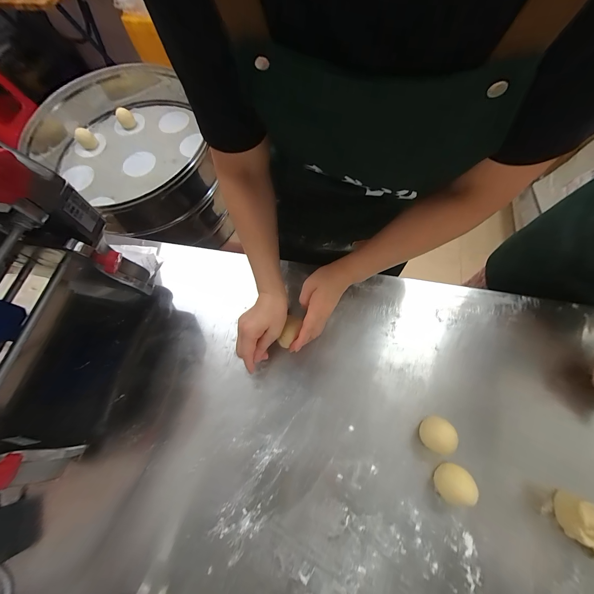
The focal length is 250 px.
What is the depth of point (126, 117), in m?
0.771
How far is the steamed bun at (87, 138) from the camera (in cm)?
77.5
